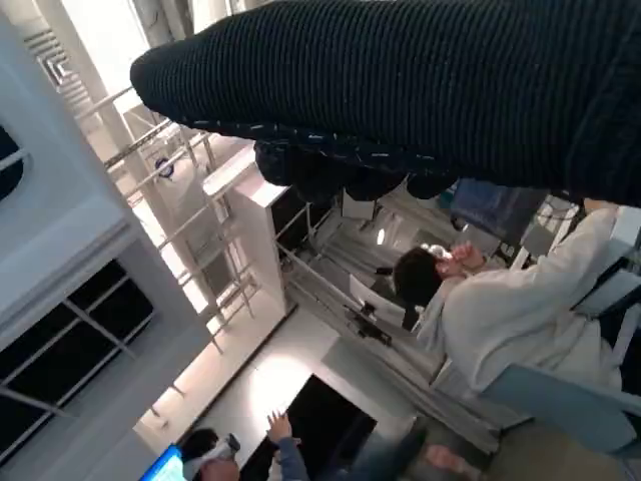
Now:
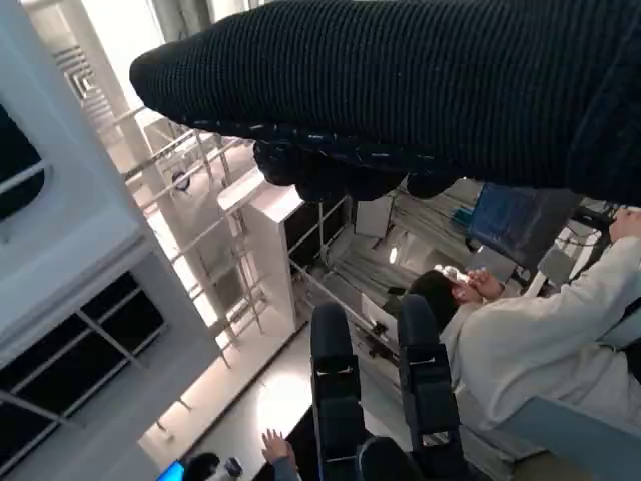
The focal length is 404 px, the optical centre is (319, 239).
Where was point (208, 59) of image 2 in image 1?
on the gripper
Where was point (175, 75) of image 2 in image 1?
on the gripper
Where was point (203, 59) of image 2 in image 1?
on the gripper
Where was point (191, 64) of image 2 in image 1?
on the gripper
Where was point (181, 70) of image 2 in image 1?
on the gripper
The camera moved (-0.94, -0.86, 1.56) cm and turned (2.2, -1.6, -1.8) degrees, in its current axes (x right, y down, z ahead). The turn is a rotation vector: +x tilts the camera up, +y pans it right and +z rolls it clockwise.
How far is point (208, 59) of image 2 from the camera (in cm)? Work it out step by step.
In image 1: it moves with the camera, so can't triangulate
Estimated depth ~ 7.6 cm
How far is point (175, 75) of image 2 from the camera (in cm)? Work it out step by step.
In image 1: it moves with the camera, so can't triangulate
Estimated depth ~ 8.0 cm
